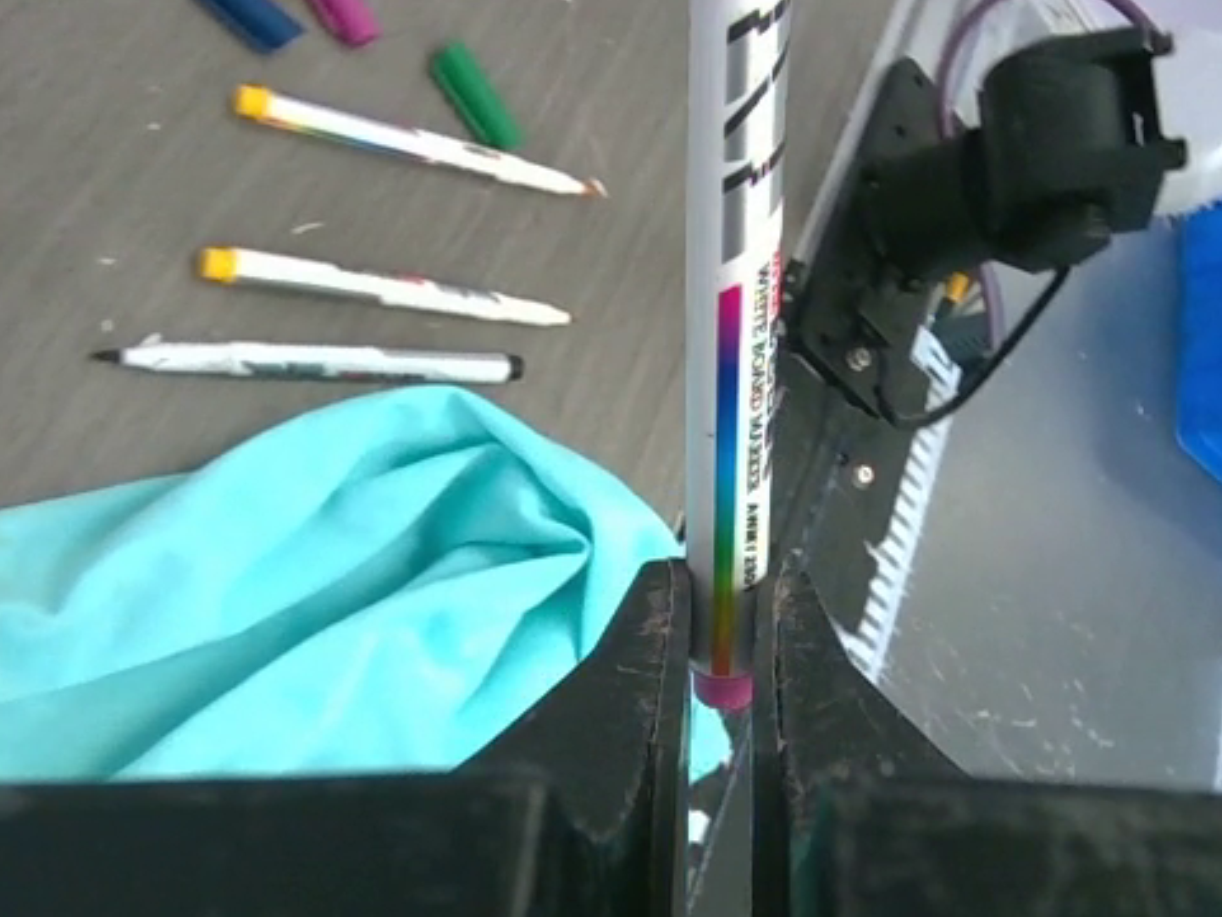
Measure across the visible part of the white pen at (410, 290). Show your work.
Physical size: about 12.7 cm
Endpoints: (202, 261), (567, 312)
Size in the image = sqrt((567 - 202)^2 + (312 - 261)^2) = 369 px
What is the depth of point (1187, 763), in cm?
69.1
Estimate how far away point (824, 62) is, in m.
0.55
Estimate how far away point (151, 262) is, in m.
0.31
